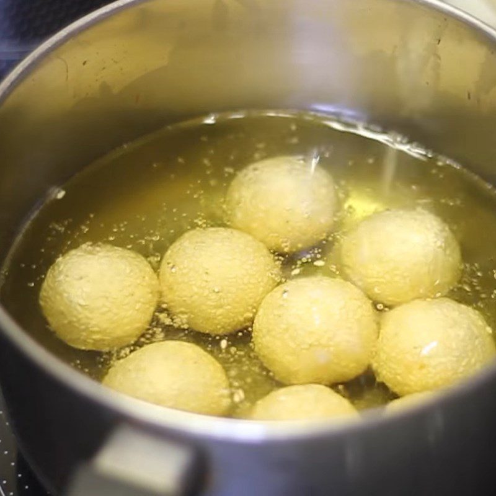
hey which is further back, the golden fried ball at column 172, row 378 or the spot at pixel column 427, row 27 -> spot at pixel column 427, row 27
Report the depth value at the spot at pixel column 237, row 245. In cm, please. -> 47.1
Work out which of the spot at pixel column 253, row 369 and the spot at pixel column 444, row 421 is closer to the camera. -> spot at pixel column 444, row 421
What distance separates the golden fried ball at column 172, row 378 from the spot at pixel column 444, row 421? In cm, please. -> 10.2
